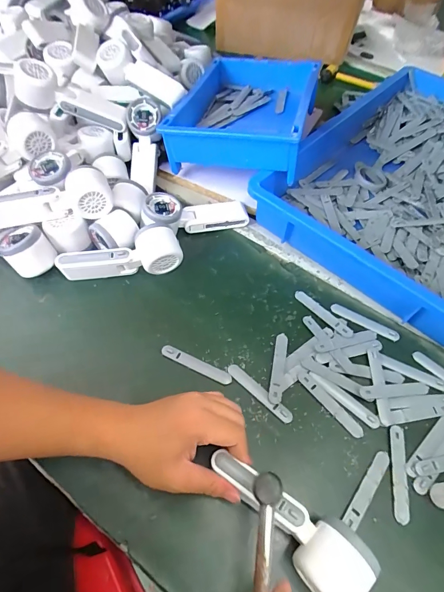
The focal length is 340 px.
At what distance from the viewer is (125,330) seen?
467 millimetres

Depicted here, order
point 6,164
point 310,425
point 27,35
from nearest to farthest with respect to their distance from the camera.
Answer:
point 310,425
point 6,164
point 27,35

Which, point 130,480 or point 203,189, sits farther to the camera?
point 203,189

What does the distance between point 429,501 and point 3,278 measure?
0.60 m

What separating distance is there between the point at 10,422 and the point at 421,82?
3.137 feet

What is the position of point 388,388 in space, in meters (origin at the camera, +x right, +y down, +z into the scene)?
(0.206, 0.114, 0.425)

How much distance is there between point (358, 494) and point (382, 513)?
0.03 m

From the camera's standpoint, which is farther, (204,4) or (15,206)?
(204,4)

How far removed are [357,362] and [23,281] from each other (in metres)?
0.48

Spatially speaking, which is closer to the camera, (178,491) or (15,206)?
(178,491)

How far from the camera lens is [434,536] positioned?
0.35 meters

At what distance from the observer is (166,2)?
1.02 metres

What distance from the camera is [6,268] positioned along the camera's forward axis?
511 millimetres

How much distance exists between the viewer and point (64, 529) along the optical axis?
442mm

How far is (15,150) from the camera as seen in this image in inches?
20.39

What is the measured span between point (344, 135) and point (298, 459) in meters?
0.62

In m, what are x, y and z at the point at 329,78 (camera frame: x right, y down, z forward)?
(0.272, -0.550, 0.864)

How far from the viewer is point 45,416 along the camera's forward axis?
0.32 meters

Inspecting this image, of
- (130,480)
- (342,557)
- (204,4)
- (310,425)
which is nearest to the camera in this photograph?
(342,557)

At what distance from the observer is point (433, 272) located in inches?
19.61

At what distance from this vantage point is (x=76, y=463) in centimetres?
37.3

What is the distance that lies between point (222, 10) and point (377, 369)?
947 mm

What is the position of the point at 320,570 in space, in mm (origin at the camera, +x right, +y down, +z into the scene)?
(85, 238, 300)
